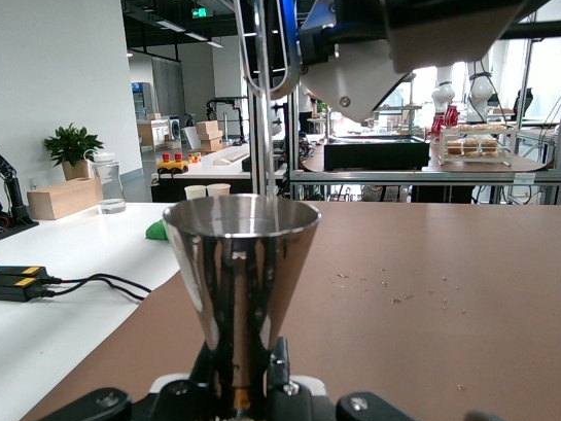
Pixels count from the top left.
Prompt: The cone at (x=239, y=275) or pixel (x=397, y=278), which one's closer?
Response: cone at (x=239, y=275)

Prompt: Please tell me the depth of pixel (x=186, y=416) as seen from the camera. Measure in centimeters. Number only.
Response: 10.9

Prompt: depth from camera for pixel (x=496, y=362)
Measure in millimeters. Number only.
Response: 496

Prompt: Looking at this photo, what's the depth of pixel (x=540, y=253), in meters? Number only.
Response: 0.835

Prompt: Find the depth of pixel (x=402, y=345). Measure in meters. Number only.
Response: 0.539

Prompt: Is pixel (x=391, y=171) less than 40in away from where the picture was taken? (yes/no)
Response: No

